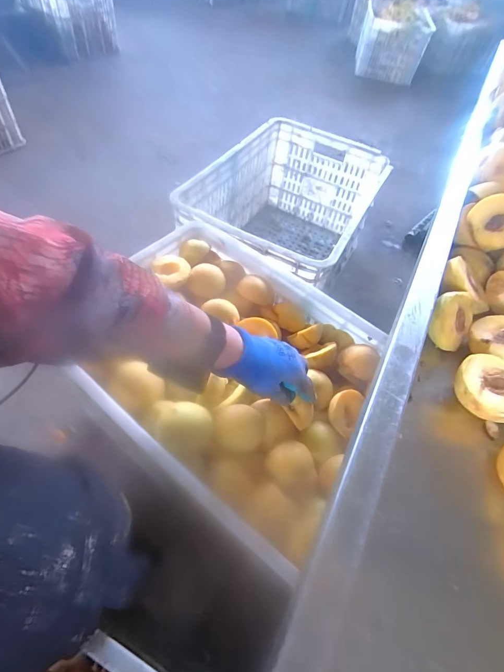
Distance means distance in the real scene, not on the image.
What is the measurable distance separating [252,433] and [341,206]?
87.1 cm

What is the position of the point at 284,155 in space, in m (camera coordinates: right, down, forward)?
(0.094, -0.528, 1.020)

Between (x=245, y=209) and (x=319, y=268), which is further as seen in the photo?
(x=245, y=209)

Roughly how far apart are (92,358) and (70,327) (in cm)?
4.5

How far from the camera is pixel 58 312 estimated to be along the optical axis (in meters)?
0.250

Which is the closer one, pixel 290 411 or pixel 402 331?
pixel 402 331

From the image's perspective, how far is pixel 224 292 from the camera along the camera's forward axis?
607 millimetres

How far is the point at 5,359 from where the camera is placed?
25.4 cm

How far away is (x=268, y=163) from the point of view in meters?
1.052

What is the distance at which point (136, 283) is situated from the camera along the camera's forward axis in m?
0.304

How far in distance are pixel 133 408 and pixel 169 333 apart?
6.90 inches

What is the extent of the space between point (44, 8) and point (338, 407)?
6.299ft

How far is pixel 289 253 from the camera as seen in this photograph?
24.85 inches

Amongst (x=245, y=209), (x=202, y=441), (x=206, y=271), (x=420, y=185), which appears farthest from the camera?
(x=420, y=185)

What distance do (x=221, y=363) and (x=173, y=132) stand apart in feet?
4.113

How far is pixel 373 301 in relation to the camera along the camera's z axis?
100.5 cm

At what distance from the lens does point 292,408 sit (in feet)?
1.554

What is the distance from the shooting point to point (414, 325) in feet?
1.069

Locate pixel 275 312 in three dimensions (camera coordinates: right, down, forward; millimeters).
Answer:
(41, -40, 608)

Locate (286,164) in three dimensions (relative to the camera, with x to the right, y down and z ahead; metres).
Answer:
(0.101, -0.511, 1.041)

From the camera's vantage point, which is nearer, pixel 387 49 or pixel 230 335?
pixel 230 335

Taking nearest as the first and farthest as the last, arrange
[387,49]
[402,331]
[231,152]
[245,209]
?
[402,331]
[231,152]
[245,209]
[387,49]

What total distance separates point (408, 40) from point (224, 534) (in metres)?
2.509
